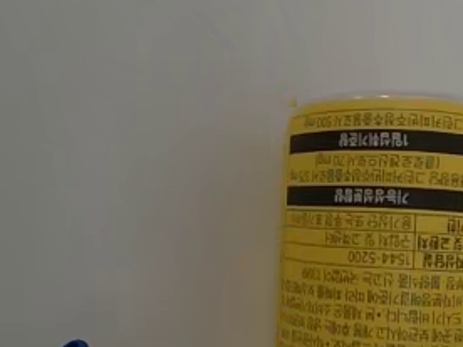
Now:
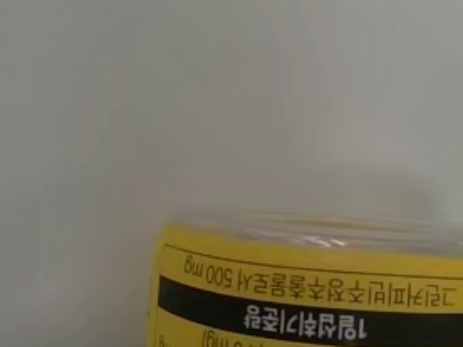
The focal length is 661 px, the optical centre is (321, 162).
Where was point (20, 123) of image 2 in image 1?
[246, 91]
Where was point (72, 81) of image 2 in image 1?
[276, 66]
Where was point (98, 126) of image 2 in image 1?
[291, 96]
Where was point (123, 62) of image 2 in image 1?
[306, 56]
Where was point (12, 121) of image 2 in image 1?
[241, 89]
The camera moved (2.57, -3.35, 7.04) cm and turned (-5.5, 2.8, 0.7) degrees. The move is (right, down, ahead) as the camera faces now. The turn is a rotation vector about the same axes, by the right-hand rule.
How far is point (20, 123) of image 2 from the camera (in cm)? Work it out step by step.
Match in image 1: (246, 91)
Lens distortion: small
Corrected for the turn = (246, 91) rotated by (5.5, -2.8, -0.7) degrees = (210, 26)
Shift in x = 210 - 20 = 190 px
Pixels from centre = 210 - 321 = -111 px
Depth = (focal length * move right - pixels from centre * move ahead) / shift = (661 * 2.57 - (-111) * 7.04) / 190 = (1698.77 - (-781.44)) / 190 = 2480.21 / 190 = 13.1 cm
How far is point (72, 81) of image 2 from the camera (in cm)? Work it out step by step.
Match in image 1: (276, 66)
Lens distortion: small
Corrected for the turn = (276, 66) rotated by (5.5, -2.8, -0.7) degrees = (241, 0)
Shift in x = 241 - 72 = 169 px
Pixels from centre = 241 - 321 = -80 px
Depth = (focal length * move right - pixels from centre * move ahead) / shift = (661 * 2.57 - (-80) * 7.04) / 169 = (1698.77 - (-563.2)) / 169 = 2261.97 / 169 = 13.4 cm
